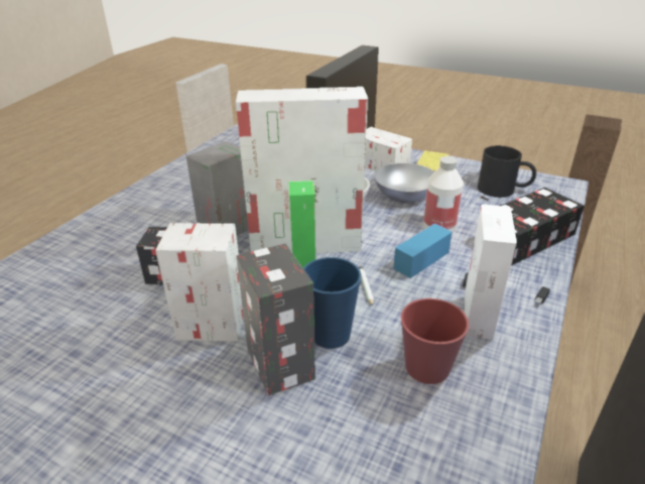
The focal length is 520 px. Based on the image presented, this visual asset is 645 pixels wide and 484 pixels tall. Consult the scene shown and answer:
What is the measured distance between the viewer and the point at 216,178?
0.906m

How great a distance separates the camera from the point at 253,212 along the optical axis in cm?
89.2

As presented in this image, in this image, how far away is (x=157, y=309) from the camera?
2.707ft

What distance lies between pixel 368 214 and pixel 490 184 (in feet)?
0.900

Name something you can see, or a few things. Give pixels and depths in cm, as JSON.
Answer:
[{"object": "bottle", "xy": [443, 196], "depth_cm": 94.6}, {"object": "box", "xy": [278, 317], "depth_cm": 61.5}]

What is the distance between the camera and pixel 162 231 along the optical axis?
868mm

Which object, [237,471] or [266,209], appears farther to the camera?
[266,209]

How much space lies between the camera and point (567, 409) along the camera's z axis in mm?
1777

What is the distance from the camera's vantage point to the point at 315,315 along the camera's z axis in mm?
714

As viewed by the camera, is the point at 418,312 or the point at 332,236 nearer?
the point at 418,312

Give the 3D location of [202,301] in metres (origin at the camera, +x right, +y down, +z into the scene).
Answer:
(-0.167, 0.083, 0.723)

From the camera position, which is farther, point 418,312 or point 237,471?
point 418,312

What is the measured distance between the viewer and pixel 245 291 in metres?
0.656

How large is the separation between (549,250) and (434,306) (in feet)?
1.195

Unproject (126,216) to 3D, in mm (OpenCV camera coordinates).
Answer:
(-400, -52, 1064)

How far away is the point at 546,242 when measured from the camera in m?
0.943

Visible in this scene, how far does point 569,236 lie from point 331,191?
0.469 meters

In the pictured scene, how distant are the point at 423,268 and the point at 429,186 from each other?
16.1 cm
